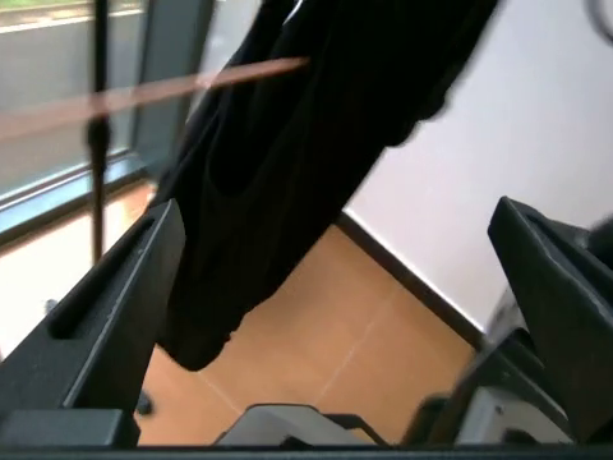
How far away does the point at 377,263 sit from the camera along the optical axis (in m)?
1.690

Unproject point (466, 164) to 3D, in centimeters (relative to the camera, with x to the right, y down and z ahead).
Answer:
(50.1, -20.7, 128.8)

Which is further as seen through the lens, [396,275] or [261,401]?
[396,275]

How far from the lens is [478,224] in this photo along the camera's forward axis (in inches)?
53.16

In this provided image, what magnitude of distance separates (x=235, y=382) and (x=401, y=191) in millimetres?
847

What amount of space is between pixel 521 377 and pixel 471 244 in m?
1.021

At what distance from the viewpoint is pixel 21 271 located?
1173 mm

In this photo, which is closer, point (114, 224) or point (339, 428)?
point (339, 428)

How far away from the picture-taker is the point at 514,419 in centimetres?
38.9

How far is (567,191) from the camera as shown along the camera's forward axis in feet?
3.769

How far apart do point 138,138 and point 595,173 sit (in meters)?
1.425

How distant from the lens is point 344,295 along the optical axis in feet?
5.038

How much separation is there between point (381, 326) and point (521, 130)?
0.796m

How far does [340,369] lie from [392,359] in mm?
212

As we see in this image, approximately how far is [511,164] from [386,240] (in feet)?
1.826

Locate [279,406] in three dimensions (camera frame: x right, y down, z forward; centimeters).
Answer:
(-6.4, 41.3, 96.5)

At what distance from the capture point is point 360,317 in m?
1.508

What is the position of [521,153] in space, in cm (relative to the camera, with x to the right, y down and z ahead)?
(61.7, -21.9, 117.7)

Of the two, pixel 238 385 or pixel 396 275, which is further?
pixel 396 275

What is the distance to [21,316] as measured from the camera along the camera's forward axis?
1.106m

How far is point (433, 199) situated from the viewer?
4.648 ft
